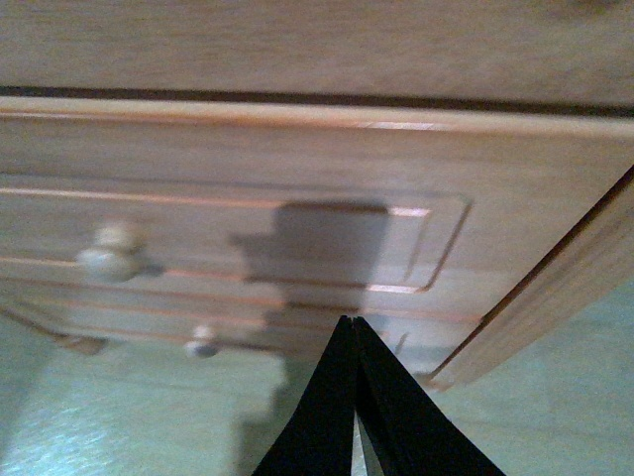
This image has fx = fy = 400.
- Tell me how far into the scene the surface at (324, 367) sits, measured from the camera.
- approximately 0.077 metres
- Tell me how far into the scene the surface at (497, 299) sits, measured from the camera.
- approximately 0.197 metres
- Tell me how far into the scene the surface at (465, 299) sits, measured from the camera.
- approximately 0.201 metres
- Tell me how far into the scene the surface at (308, 424) sits, measured from the camera.
- approximately 0.064 metres
- Tell me how far into the scene the surface at (432, 229) sits, measured from the camera.
- approximately 0.148 metres
- Tell me how far into the scene the surface at (483, 305) sits, measured from the camera.
- approximately 0.205 metres
